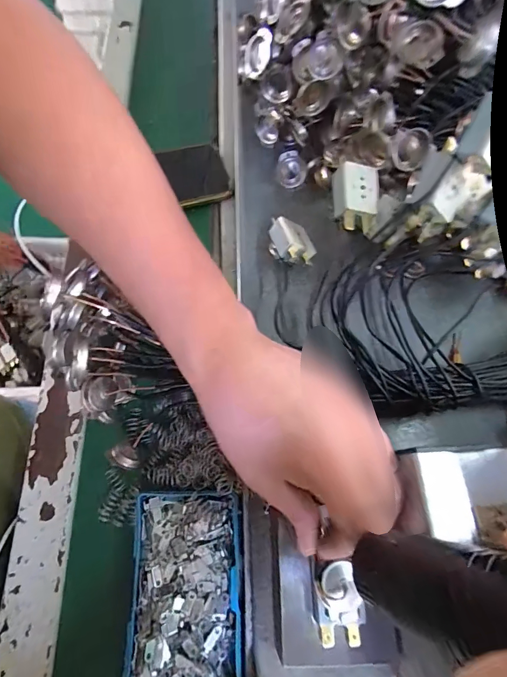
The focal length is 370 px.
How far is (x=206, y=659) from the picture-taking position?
0.239 m

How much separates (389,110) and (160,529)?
1.117 feet

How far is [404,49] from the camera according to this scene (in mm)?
270

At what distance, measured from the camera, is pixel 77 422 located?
11.68 inches

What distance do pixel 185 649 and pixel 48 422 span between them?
18.4 cm

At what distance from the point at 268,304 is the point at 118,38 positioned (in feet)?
1.432

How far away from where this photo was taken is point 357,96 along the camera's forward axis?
0.331 metres

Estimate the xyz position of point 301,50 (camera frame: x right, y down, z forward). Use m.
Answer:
(0.042, -0.252, 0.320)

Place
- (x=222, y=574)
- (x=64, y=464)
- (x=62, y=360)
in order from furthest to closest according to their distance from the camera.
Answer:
(x=64, y=464) > (x=222, y=574) > (x=62, y=360)

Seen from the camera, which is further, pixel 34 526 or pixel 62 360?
pixel 34 526

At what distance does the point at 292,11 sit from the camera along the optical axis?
11.99 inches

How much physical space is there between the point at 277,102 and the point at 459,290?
23.3cm

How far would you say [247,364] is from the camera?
0.659ft

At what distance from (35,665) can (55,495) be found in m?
0.100

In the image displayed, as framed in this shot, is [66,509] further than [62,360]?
Yes

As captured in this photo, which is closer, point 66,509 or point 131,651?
point 131,651

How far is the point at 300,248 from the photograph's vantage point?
30.4 centimetres

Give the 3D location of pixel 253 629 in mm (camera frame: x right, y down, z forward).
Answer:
(-1, 183, 244)

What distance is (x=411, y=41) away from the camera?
0.267 meters

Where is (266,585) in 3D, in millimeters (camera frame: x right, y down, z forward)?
(8, 160, 251)

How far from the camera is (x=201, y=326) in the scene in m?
0.199

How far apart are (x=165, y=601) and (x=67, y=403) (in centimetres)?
16.0

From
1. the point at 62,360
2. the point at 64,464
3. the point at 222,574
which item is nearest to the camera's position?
the point at 62,360
